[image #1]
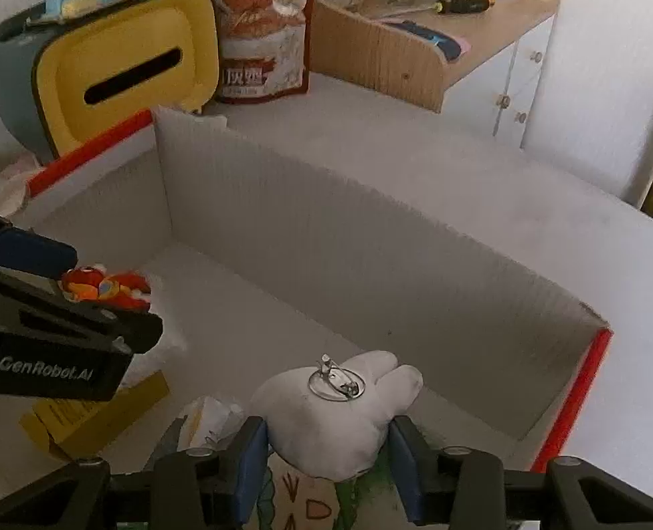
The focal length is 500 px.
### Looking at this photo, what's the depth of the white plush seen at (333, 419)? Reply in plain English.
129 mm, roughly.

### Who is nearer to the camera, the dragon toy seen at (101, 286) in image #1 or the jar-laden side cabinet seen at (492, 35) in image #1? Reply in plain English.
Closer: the dragon toy

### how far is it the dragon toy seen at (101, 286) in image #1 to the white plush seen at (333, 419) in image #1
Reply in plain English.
Close to 142 mm.

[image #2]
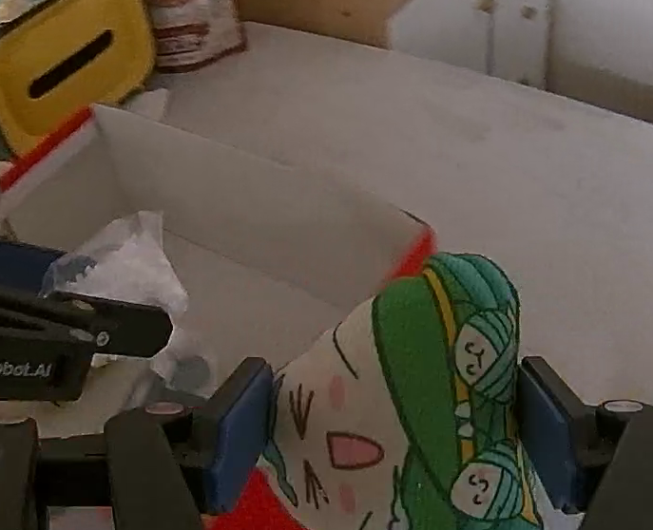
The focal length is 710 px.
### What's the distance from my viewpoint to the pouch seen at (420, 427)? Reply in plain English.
It's about 124 mm away.

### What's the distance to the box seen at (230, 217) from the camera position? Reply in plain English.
Its depth is about 472 mm.

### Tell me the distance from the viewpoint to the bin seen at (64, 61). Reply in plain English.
Its depth is about 570 mm.

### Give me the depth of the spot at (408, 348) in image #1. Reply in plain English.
265 mm, roughly.

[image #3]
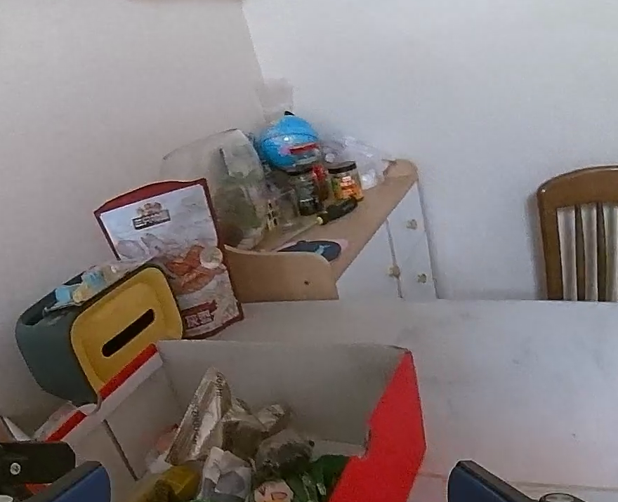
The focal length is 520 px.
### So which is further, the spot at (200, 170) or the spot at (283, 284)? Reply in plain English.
My answer is the spot at (200, 170).

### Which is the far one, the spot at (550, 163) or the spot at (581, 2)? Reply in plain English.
I'd go with the spot at (550, 163).

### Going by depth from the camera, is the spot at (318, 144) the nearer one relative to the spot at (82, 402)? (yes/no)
No

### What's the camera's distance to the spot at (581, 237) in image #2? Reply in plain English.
Maybe 486 mm.

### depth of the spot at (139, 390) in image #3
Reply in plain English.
Looks like 497 mm.

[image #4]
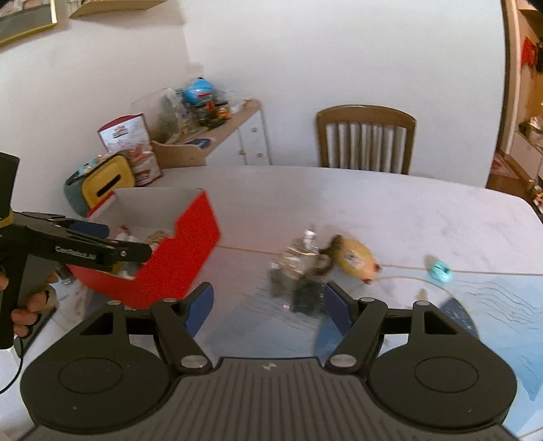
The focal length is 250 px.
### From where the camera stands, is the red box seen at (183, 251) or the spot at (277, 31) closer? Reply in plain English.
Closer: the red box seen at (183, 251)

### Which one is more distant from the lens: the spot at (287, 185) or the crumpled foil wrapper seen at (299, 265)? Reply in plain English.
Farther: the spot at (287, 185)

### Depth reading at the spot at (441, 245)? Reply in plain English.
The spot at (441, 245) sits about 378 mm away.

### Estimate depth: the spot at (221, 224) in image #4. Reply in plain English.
I'd estimate 523 mm.

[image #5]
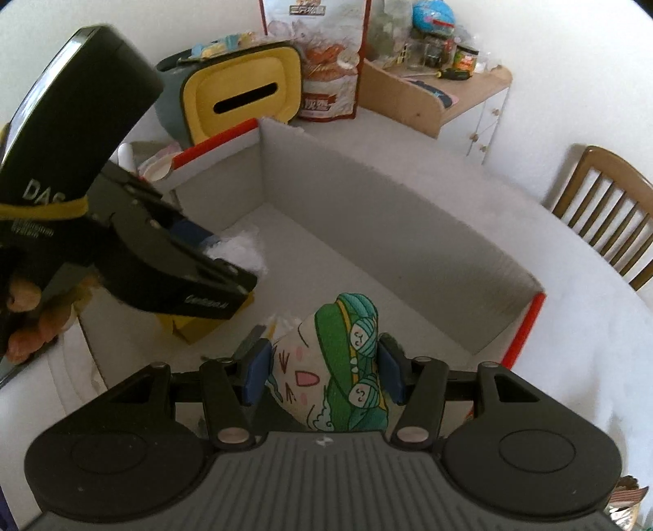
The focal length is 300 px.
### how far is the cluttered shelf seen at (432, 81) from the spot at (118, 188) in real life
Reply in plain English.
About 659 mm, straight-line.

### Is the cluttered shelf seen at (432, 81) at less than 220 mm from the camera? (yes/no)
No

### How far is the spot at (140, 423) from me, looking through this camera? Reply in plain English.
Approximately 53 mm.

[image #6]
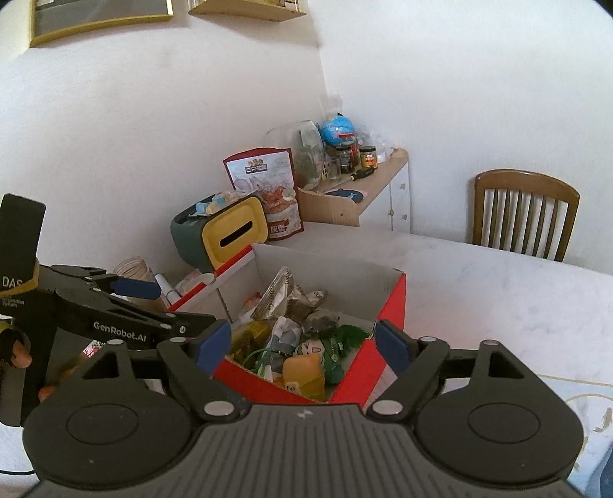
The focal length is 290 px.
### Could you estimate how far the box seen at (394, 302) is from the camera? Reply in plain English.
Looks like 335 mm.

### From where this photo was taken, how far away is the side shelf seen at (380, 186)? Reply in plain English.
About 870 mm from the camera.

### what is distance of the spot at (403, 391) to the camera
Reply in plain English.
Roughly 63 mm.

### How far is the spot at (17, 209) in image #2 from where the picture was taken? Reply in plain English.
Depth: 457 mm.

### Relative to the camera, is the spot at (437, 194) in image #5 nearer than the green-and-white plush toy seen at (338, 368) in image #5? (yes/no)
No

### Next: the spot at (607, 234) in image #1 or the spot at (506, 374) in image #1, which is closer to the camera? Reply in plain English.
Looks like the spot at (506, 374) in image #1.

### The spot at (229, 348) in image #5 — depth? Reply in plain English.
Depth: 241 mm.

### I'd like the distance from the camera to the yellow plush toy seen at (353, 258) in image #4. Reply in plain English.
The depth is 342 mm.

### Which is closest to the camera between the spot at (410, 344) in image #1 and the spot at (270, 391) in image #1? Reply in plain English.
It's the spot at (270, 391) in image #1.

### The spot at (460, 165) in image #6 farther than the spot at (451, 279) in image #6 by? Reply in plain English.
The spot at (460, 165) in image #6 is 535 mm farther back.

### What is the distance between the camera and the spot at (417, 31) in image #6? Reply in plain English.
Depth: 794 mm.

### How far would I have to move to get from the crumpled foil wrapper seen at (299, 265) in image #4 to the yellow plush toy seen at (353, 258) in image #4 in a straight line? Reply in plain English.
Somewhere around 83 mm.

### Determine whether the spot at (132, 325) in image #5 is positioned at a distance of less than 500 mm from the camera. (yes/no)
Yes

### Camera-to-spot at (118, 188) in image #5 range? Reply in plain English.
I'd estimate 138 mm.

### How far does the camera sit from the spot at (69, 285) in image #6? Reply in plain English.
154 mm.

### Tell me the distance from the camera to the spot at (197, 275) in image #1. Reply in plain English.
Approximately 330 mm.

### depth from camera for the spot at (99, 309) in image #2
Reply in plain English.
Approximately 222 mm.

